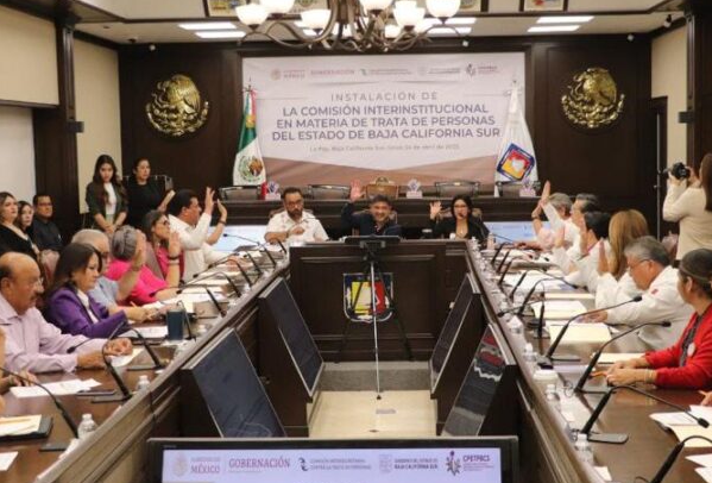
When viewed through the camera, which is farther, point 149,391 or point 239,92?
point 239,92

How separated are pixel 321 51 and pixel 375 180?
175cm

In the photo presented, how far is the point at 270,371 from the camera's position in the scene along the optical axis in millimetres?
5601

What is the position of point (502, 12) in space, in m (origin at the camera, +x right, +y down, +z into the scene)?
(1.54, -2.41, 11.42)

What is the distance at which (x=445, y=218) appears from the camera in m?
8.58

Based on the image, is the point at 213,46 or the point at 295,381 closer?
the point at 295,381

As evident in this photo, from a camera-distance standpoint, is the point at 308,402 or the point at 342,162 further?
the point at 342,162

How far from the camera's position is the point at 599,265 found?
6049mm

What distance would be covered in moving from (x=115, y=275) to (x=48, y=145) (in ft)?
14.9

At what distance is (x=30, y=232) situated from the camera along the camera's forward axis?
925cm

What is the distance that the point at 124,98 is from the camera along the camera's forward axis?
45.4 feet

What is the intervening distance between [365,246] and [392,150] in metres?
6.82

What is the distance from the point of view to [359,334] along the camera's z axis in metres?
7.09

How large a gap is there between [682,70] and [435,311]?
6.15 metres

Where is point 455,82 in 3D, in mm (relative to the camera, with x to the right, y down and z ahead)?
(1263, -2006, 13703)

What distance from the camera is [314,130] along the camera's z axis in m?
13.8

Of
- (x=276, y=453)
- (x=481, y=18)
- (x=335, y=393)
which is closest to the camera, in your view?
(x=276, y=453)

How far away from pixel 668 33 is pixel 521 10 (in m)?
2.35

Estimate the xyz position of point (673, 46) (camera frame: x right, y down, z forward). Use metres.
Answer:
(3.66, -2.24, 12.49)

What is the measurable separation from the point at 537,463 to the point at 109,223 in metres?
8.59

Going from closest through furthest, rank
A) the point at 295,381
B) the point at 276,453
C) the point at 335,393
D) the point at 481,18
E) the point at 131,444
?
the point at 276,453 < the point at 131,444 < the point at 295,381 < the point at 335,393 < the point at 481,18

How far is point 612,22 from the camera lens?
12.3m

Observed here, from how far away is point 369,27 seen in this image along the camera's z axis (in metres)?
7.05
